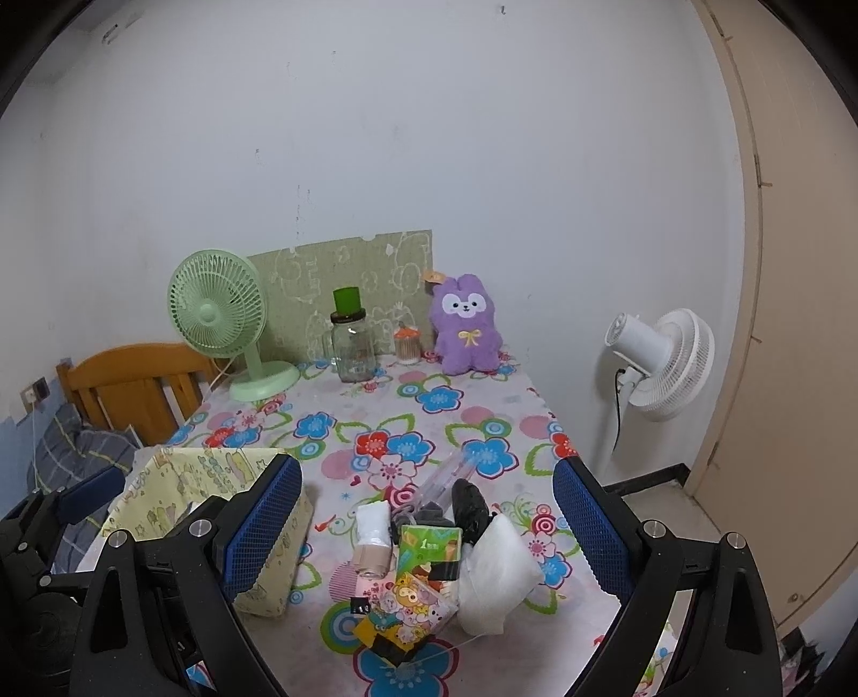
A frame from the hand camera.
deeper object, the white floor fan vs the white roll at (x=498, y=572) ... white floor fan
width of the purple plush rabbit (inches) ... 4.7
